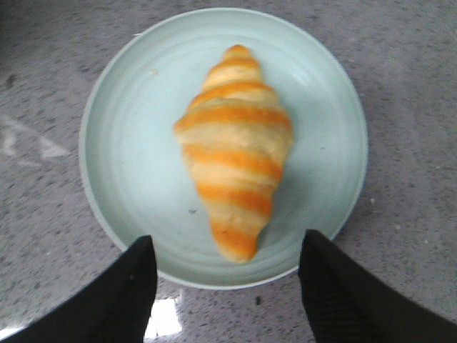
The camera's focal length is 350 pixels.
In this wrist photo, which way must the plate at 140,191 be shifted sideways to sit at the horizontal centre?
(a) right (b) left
a
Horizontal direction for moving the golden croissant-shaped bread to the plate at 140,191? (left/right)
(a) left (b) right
a
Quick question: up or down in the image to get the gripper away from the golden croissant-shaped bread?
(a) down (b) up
a
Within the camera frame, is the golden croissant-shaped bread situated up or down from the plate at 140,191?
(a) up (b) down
a
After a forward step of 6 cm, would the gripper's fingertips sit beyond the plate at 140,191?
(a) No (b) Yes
a
